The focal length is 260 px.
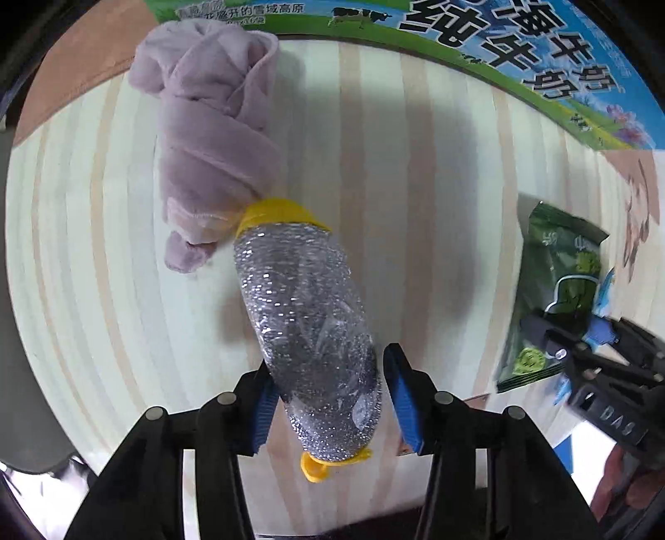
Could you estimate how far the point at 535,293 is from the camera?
0.12 meters

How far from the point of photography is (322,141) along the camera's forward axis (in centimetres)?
9.2

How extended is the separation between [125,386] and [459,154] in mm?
219

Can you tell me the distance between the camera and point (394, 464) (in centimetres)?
14.5

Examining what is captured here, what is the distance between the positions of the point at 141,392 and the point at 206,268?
89 mm

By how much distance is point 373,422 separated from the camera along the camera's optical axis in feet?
0.31

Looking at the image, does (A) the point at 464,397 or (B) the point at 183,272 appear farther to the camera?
(A) the point at 464,397

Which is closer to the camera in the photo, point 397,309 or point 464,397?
point 397,309

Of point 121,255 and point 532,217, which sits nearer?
point 121,255

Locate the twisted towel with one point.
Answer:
(216, 121)

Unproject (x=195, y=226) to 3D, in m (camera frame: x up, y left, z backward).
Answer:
(0.021, 0.052, -0.084)

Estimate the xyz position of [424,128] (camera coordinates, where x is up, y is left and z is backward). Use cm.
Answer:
(6.9, -4.1, -9.5)

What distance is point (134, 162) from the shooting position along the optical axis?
0.08 meters

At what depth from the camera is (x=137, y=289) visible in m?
0.09

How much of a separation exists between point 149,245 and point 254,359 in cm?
7.1

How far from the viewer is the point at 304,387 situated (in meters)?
0.08

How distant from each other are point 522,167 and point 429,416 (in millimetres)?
138

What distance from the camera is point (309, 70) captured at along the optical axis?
82 millimetres
